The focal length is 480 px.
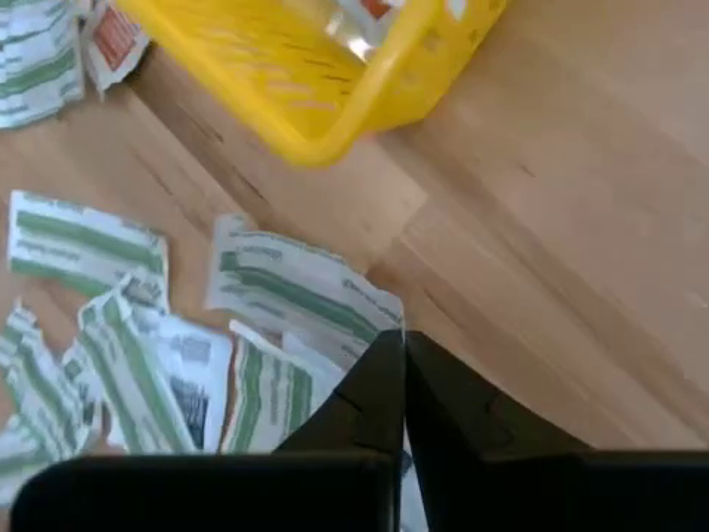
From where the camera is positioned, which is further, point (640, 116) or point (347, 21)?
point (347, 21)

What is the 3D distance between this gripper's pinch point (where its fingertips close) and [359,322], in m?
0.032

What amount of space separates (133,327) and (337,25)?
128mm

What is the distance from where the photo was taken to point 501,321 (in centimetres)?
12.1

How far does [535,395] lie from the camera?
0.387 ft

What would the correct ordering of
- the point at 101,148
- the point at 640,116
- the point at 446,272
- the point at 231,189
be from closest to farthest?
1. the point at 640,116
2. the point at 446,272
3. the point at 231,189
4. the point at 101,148

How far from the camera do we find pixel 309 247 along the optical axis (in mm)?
146

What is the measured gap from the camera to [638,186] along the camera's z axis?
0.343 feet

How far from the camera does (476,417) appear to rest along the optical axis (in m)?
0.066

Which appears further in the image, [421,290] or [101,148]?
[101,148]

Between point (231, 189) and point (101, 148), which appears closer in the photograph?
point (231, 189)

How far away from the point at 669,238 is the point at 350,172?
81 mm

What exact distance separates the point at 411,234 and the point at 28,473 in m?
0.215

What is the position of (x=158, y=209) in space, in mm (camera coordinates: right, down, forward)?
(-71, -21, 174)

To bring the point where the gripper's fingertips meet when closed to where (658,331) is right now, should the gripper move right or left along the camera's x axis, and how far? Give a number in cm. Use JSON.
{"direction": "right", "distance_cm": 5.5}

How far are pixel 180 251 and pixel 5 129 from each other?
0.382 feet

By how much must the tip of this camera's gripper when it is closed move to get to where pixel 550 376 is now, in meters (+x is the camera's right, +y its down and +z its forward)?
(0.035, 0.008, 0.007)

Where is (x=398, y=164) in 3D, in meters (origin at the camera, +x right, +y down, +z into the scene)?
(0.012, -0.028, 0.130)

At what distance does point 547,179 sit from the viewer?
0.113 m

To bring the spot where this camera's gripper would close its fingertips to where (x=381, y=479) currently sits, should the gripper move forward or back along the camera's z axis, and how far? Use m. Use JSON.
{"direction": "back", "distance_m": 0.074}

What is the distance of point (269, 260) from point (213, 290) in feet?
0.087

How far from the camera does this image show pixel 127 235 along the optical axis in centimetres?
18.2

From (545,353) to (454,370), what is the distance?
44mm

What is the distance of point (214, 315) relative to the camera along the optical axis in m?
0.165

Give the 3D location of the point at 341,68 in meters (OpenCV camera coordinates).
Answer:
(-0.003, -0.052, 0.126)

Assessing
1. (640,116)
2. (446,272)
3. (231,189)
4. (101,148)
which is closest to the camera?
(640,116)

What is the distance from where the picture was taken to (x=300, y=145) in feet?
0.255
